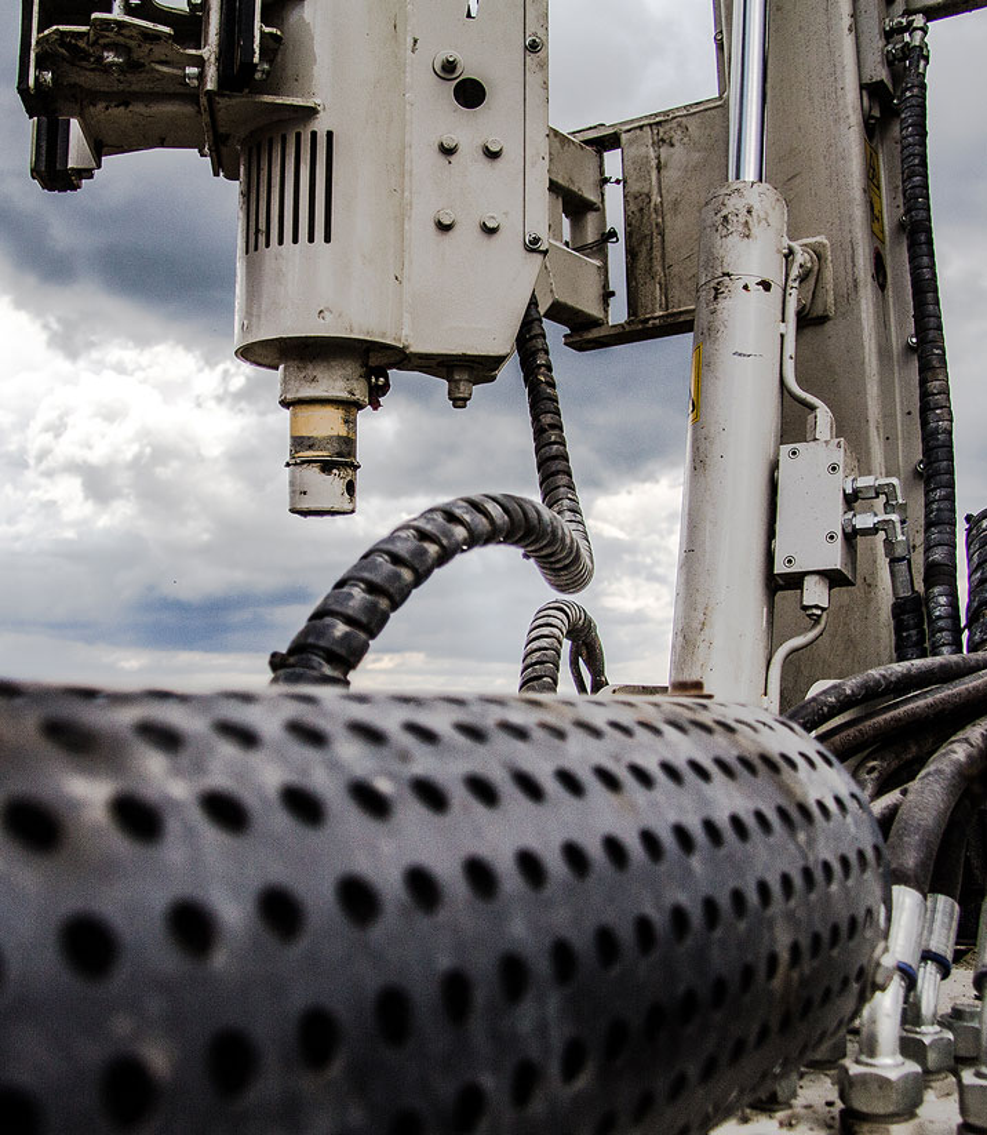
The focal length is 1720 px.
<question>What's the biggest dimension of the yellow warning sticker at pixel (874, 192), in m?</question>
<answer>It comes to about 0.14 m.</answer>
<question>From where this photo was taken, how far away is the yellow warning sticker at pixel (874, 192), in m?</question>
<answer>Around 2.27 m.</answer>
